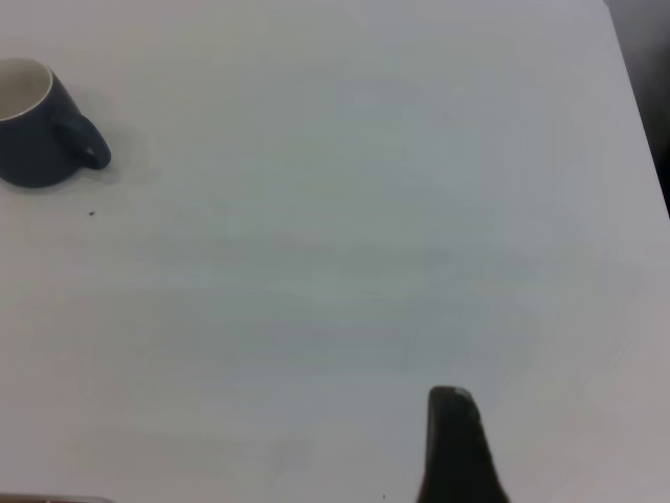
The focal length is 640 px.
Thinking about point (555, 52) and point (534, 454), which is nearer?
point (534, 454)

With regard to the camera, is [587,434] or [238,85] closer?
[587,434]

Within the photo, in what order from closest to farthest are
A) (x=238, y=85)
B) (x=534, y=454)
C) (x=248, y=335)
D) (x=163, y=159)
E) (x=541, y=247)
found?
(x=534, y=454) → (x=248, y=335) → (x=541, y=247) → (x=163, y=159) → (x=238, y=85)

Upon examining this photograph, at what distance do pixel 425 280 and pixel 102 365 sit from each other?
0.875ft

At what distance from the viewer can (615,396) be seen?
0.478m

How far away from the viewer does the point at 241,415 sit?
18.67 inches

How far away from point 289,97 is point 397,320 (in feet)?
0.876

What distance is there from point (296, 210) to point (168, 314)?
0.478 ft

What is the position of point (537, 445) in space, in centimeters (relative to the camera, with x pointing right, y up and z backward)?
(14.9, -13.5, -46.0)

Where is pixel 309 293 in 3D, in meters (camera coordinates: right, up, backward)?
(-0.017, -0.031, -0.527)

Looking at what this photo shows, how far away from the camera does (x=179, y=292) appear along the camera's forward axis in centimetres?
53.0

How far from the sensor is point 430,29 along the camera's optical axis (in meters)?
0.695

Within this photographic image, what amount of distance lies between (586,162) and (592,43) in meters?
0.167

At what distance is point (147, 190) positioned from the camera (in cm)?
58.7

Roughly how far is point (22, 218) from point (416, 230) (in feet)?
1.146

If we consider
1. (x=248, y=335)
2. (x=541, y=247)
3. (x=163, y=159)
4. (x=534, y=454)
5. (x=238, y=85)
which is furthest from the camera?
(x=238, y=85)

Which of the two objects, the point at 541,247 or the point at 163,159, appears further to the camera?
the point at 163,159

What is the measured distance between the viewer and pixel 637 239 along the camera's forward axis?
55.0 centimetres

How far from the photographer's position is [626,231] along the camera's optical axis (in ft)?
1.821

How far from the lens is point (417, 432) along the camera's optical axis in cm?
46.6

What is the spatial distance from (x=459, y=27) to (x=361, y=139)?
193 mm

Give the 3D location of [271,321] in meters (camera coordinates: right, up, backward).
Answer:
(-0.047, -0.052, -0.514)

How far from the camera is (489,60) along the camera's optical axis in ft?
2.196
